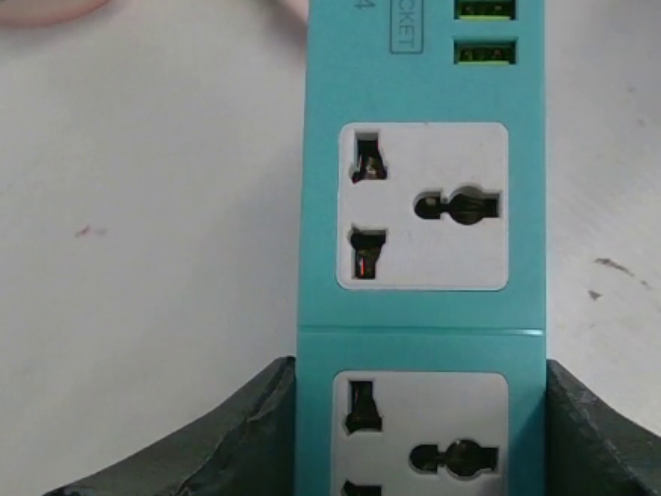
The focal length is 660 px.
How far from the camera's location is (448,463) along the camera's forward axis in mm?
119

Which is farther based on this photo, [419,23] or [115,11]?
[115,11]

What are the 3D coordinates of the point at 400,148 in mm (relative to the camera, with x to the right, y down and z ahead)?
(14, -20, 132)

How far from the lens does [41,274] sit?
10.89 inches

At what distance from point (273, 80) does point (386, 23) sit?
177 millimetres

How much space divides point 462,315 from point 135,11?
0.252 metres

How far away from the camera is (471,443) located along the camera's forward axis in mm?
119

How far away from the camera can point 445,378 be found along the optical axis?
12.2cm

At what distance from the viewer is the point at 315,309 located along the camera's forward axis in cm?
12.8

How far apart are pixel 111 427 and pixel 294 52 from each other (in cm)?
18.0

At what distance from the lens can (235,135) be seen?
11.82 inches

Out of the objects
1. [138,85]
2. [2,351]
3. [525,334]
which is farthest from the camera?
[138,85]

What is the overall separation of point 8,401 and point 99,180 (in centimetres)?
9.4

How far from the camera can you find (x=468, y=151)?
129 millimetres

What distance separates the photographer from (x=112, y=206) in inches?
11.30

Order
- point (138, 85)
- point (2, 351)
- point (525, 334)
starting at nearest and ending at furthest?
point (525, 334), point (2, 351), point (138, 85)

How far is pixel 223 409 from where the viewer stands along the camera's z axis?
11.1cm

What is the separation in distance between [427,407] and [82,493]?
6.4 cm

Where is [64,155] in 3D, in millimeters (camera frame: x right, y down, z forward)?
(-109, -39, 294)

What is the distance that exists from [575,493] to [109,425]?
203 mm

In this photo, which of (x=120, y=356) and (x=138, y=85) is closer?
(x=120, y=356)

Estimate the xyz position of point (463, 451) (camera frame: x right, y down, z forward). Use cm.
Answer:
(2.5, 3.8, 11.9)

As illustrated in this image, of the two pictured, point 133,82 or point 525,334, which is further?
point 133,82
